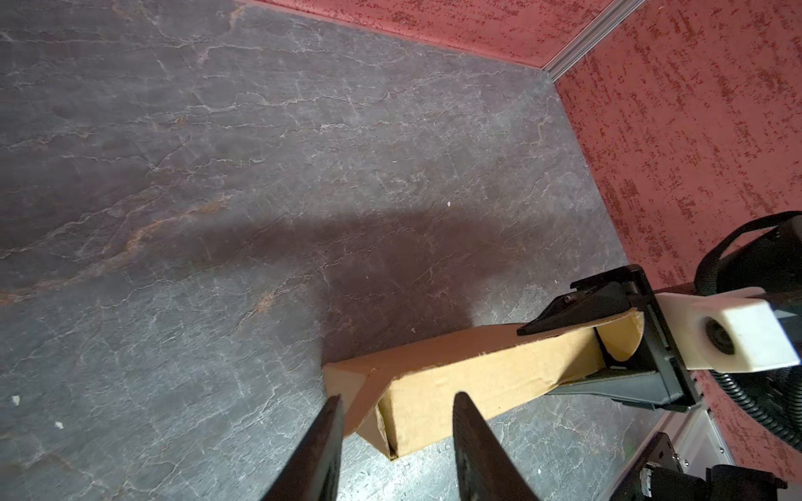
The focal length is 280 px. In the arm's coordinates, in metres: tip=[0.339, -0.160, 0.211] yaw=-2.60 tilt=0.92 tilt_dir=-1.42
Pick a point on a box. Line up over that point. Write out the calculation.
Box: at (399, 385)
Where the gripper would land: (297, 382)
Error right in the picture ≈ 0.028 m
Error up in the picture ≈ 0.004 m
Picture right, in the arm's axes = (cos(yaw), sin(yaw)) = (cos(-2.60), sin(-2.60)) = (-0.857, -0.516)
Picture up, in the arm's axes = (-sin(yaw), cos(yaw)) = (0.516, -0.857)
Move = error right × picture right + error up × picture up = 0.028 × (-0.857, -0.516) + 0.004 × (0.516, -0.857) = (-0.022, -0.018) m
New position = tip + move = (0.339, -0.160) + (-0.022, -0.018) = (0.317, -0.178) m
Length of the move = √((-0.022)² + (-0.018)²) = 0.028 m
Lined up to begin with (within 0.02 m)? 0.028 ≥ 0.02, so no
